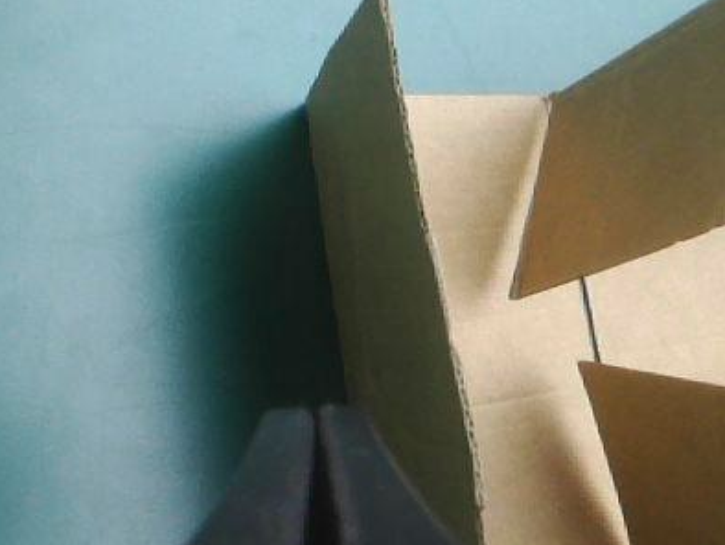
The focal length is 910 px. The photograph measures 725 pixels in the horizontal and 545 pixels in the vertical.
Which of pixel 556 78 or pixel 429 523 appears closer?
pixel 429 523

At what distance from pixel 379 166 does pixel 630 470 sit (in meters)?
0.14

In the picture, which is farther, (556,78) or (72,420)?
(556,78)

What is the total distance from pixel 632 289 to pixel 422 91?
10.9 cm

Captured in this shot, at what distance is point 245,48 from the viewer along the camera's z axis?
290 millimetres

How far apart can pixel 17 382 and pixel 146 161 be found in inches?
2.91

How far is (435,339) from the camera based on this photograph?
218mm

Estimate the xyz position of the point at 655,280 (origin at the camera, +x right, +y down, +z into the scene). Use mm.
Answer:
(111, 3, 354)

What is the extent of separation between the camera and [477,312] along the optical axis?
1.031ft

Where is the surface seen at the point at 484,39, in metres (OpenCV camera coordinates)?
(0.045, -0.087, 0.338)

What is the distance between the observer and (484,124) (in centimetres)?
33.1

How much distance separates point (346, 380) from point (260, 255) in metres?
0.05

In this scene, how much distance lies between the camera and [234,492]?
0.307ft

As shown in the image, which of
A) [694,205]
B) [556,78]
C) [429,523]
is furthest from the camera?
[556,78]

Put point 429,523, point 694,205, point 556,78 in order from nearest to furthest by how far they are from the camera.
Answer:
point 429,523, point 694,205, point 556,78

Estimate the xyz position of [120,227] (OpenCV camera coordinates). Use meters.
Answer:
(-0.071, -0.013, 0.262)

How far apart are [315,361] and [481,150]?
0.334 ft

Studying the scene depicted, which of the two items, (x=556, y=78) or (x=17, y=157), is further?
(x=556, y=78)

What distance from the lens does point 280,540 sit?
0.09m

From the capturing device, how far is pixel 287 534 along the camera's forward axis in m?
0.09

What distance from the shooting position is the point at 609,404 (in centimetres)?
30.6

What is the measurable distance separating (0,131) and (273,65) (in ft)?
0.29

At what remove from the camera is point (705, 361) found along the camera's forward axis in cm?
36.0
